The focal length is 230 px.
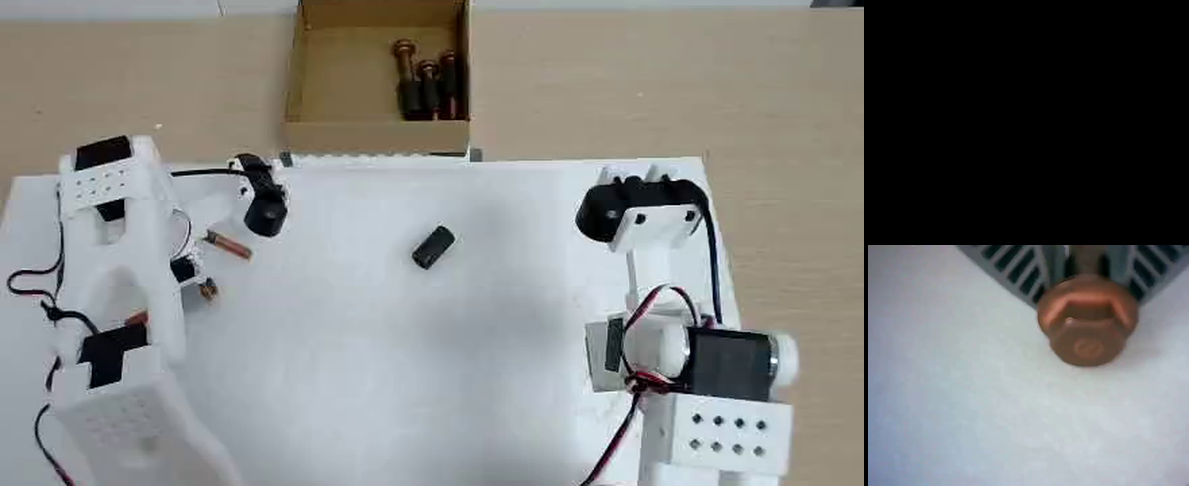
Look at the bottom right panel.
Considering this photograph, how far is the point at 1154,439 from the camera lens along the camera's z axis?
19.0 cm

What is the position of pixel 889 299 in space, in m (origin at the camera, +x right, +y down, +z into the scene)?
(-0.070, -0.034, 0.115)

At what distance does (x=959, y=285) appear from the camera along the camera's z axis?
0.391 ft

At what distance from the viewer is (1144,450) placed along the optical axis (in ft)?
0.635

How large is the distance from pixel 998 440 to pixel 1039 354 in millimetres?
73

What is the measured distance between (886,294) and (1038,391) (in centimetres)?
10.5

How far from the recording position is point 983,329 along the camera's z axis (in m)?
0.132

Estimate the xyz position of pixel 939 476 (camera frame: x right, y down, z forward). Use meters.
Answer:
(-0.067, 0.084, 0.173)

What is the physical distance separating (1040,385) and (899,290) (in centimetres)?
9.9

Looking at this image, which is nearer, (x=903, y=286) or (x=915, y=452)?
(x=903, y=286)

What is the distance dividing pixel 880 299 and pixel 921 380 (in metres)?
0.049

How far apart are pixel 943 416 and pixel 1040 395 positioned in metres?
0.067

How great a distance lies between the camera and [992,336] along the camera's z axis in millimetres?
135

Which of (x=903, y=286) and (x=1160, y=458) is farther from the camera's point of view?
(x=1160, y=458)

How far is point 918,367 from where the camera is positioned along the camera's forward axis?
133mm

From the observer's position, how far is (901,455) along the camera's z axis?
0.514 ft

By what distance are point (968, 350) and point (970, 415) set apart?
4.7 centimetres

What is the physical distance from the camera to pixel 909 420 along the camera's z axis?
0.481 feet

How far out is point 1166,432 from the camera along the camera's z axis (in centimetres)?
18.8

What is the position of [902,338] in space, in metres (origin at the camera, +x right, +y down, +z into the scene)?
(-0.069, -0.015, 0.124)
